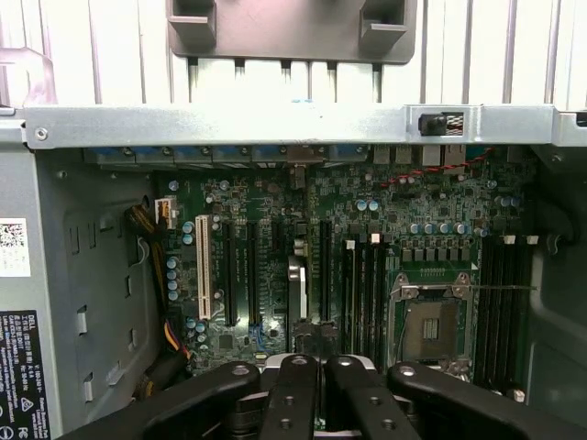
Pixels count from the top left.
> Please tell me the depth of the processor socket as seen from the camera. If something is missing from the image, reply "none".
32.1 cm, roughly.
